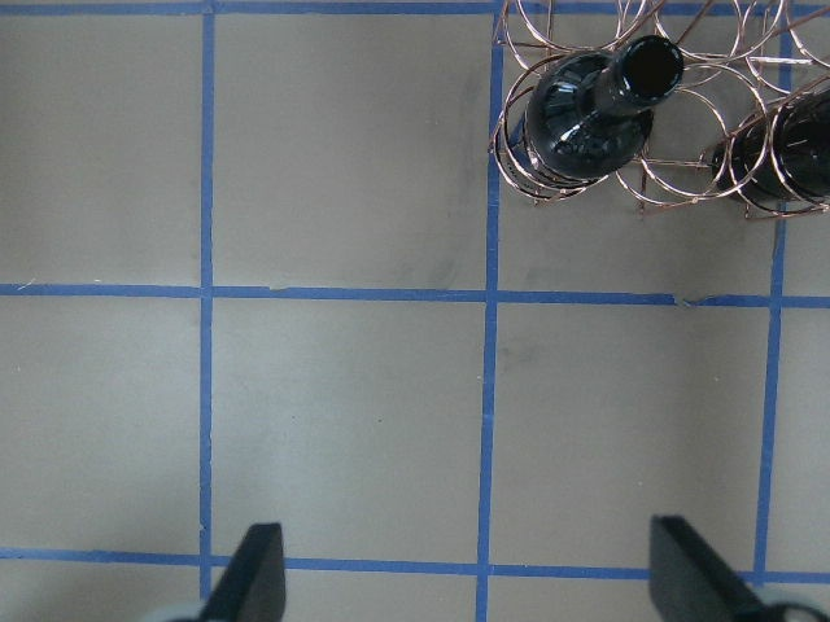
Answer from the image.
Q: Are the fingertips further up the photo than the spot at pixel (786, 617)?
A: Yep
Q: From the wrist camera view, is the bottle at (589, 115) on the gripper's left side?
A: Nope
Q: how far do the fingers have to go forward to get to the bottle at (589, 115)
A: About 167 millimeters
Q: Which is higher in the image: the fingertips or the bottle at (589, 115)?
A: The bottle at (589, 115)
